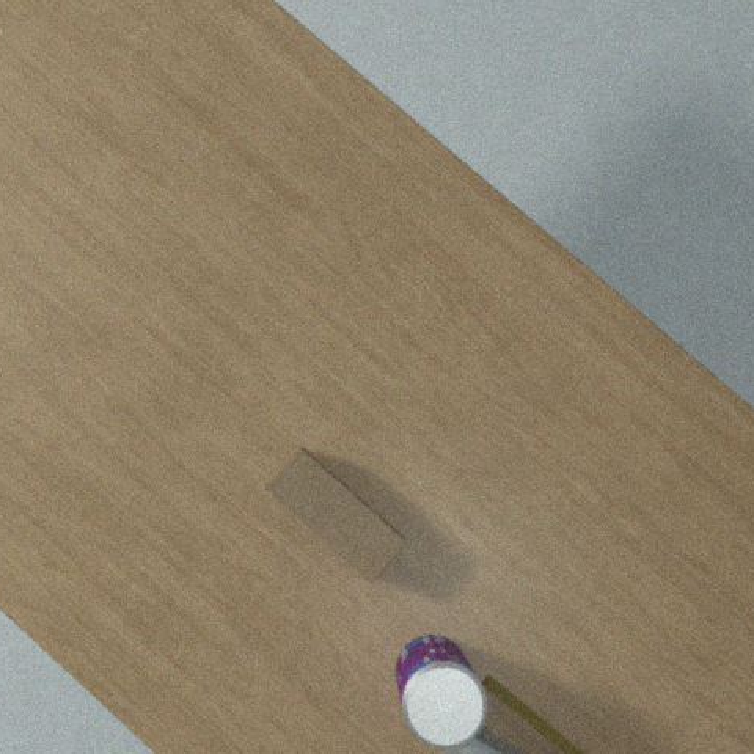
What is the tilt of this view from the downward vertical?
5°
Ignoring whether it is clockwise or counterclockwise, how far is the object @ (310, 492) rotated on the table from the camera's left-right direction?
41°
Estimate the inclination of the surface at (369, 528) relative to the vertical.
90°
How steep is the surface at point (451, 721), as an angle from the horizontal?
0°
